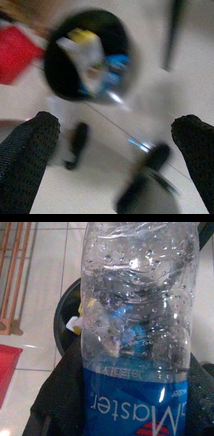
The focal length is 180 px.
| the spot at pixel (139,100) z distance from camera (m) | 0.621 |
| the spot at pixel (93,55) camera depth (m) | 0.557 |
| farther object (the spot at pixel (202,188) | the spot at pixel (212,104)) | spot at pixel (212,104) |
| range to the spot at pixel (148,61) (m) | 0.614 |
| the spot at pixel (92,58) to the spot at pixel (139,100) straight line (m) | 0.211 |
